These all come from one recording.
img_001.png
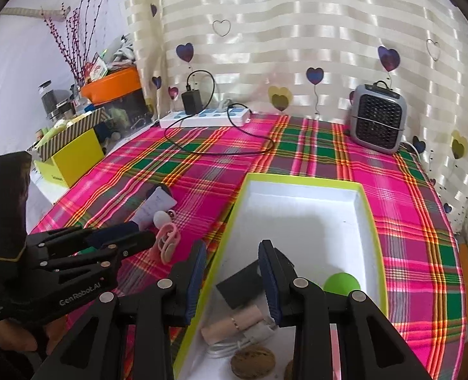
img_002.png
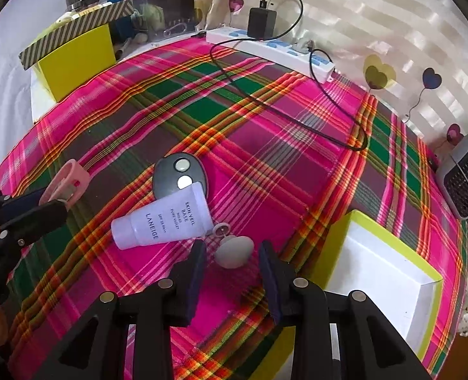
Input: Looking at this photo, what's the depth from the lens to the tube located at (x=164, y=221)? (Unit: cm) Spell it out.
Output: Twelve centimetres.
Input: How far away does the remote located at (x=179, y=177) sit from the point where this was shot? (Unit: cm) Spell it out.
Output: Thirteen centimetres.
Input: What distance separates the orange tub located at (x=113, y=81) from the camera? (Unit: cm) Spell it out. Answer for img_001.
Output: Forty-two centimetres.
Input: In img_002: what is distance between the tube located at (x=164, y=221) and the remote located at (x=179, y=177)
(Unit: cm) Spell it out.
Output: Three centimetres.
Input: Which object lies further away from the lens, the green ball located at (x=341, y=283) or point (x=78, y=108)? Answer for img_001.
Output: Point (x=78, y=108).
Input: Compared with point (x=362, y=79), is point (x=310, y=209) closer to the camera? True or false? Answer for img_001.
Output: True.
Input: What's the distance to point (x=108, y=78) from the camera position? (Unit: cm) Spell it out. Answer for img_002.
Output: Twenty-four centimetres.
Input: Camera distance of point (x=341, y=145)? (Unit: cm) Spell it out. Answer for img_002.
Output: Twenty centimetres.
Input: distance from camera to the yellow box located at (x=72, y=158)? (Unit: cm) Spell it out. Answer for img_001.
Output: Thirty-six centimetres.
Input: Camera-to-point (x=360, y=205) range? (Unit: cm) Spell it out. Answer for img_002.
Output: Sixteen centimetres.
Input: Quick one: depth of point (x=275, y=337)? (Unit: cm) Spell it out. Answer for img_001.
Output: Thirteen centimetres.
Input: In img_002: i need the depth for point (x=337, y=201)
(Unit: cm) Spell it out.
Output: Sixteen centimetres.
